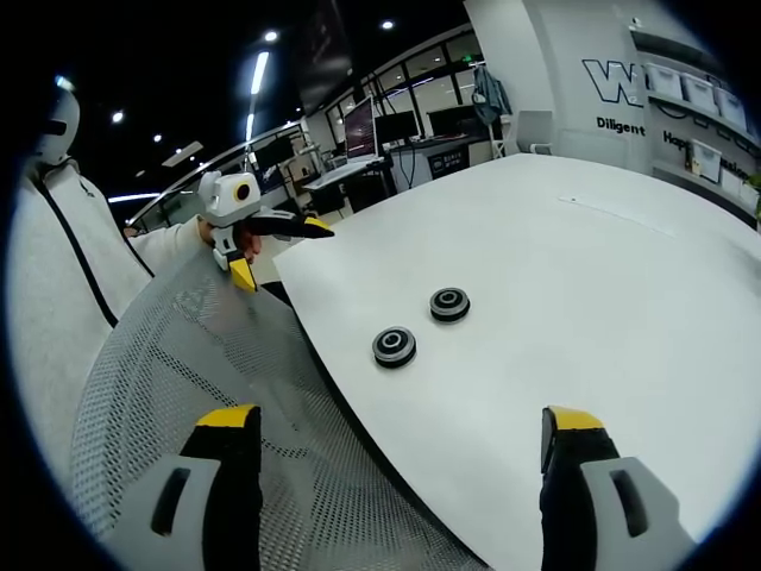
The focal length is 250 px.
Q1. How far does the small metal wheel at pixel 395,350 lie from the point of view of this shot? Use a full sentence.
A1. From the lens, the small metal wheel at pixel 395,350 is about 233 mm away.

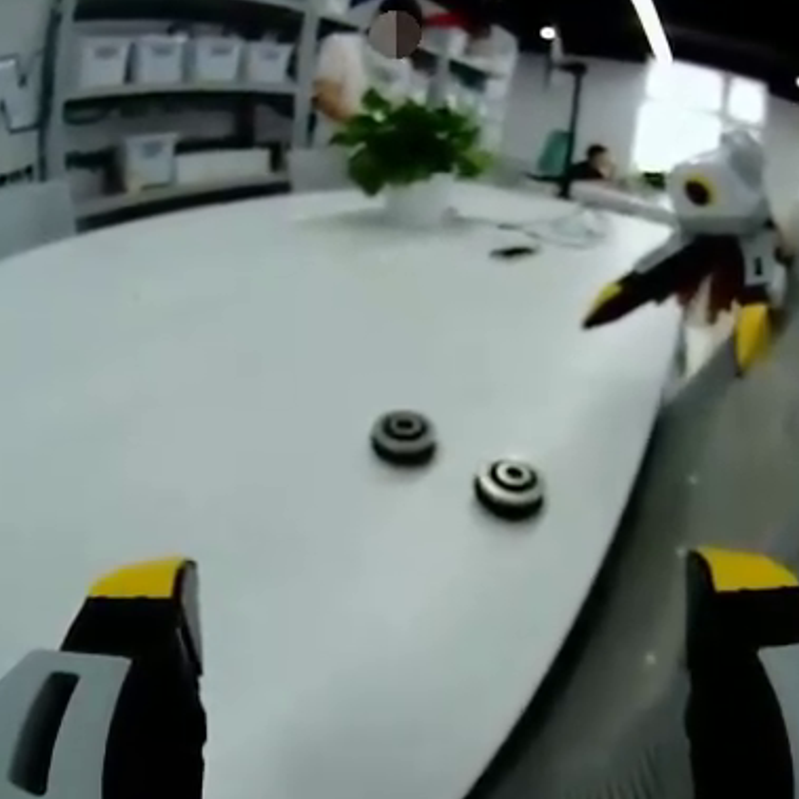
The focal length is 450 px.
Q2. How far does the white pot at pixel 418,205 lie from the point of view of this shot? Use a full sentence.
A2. From the lens, the white pot at pixel 418,205 is about 950 mm away.

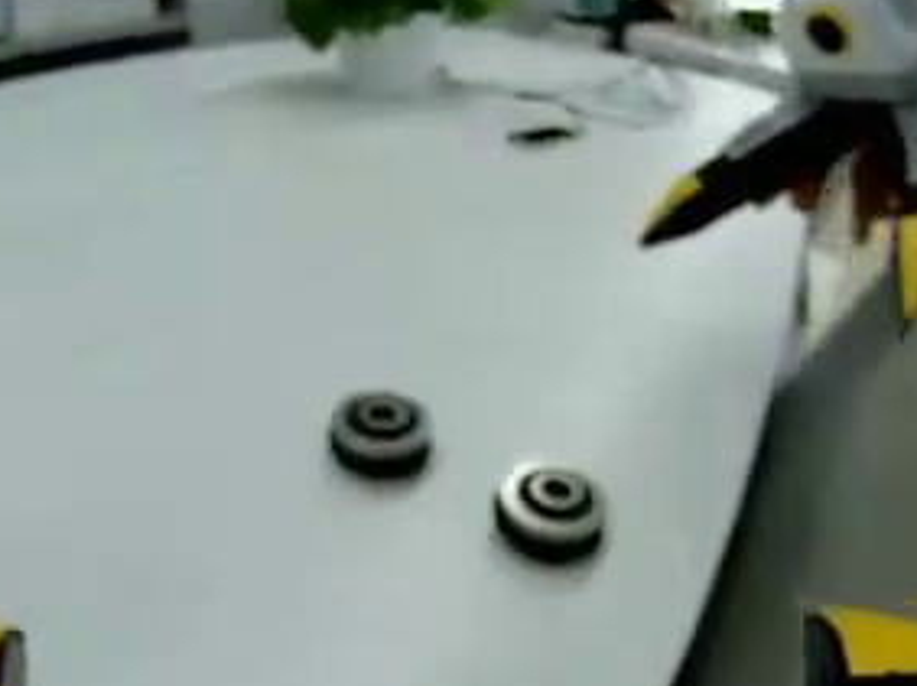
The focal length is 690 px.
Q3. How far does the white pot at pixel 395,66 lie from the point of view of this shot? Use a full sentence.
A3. From the lens, the white pot at pixel 395,66 is about 935 mm away.

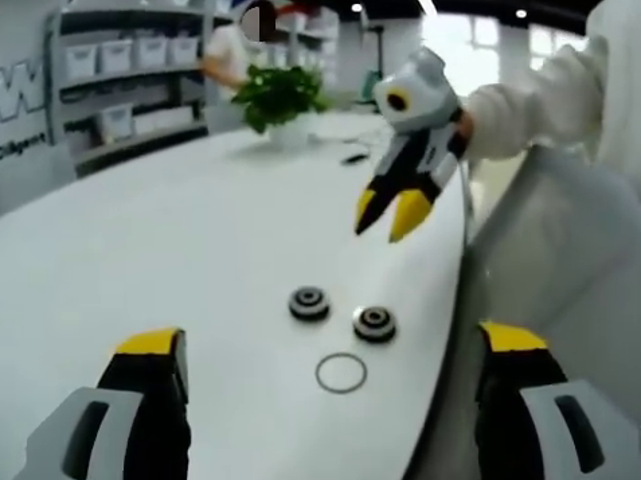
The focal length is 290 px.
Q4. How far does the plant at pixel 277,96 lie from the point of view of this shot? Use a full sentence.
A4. From the lens, the plant at pixel 277,96 is about 878 mm away.

